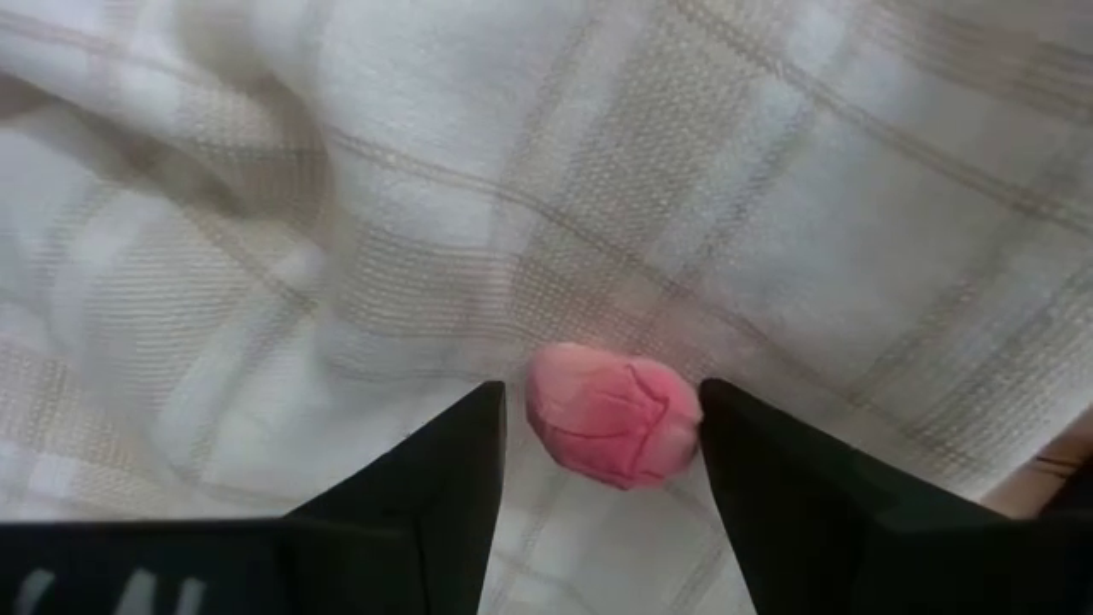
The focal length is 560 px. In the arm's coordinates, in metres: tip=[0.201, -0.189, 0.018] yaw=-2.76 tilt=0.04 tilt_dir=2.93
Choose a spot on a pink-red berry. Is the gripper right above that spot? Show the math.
Pink-red berry: pixel (612, 421)
Going straight down, the gripper lands at: (610, 402)
Gap right in the picture ≈ -0.001 m
Gap up in the picture ≈ 0.005 m, ignoring height (the point only appears below the landing spot because of the viewpoint)
Picture right, in the arm's axes = (cos(yaw), sin(yaw)) = (cos(-2.76), sin(-2.76)) = (-0.928, -0.372)
Picture up, in the arm's axes = (-sin(yaw), cos(yaw)) = (0.372, -0.928)
Move = gap right · picture right + gap up · picture up = -0.001 · (-0.928, -0.372) + 0.005 · (0.372, -0.928) = (0.003, -0.004) m
New position = tip + move = (0.201, -0.189) + (0.003, -0.004) = (0.204, -0.193) m
Length of the move = √(0.003² + (-0.004)²) = 0.005 m
Lined up (within 0.02 m)? 0.005 < 0.02, so yes
